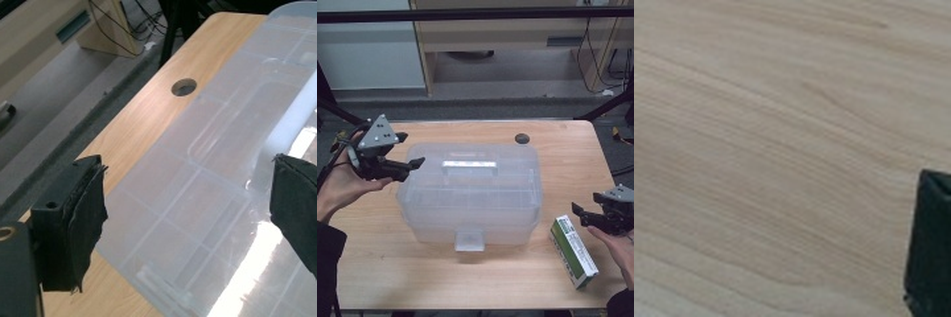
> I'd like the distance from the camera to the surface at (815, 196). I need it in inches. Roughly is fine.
9 inches
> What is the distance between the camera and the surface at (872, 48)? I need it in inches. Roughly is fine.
11 inches
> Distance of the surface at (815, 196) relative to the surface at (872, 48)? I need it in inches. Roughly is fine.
4 inches
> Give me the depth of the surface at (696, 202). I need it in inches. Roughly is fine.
8 inches
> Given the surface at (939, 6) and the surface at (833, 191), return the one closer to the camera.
The surface at (833, 191)
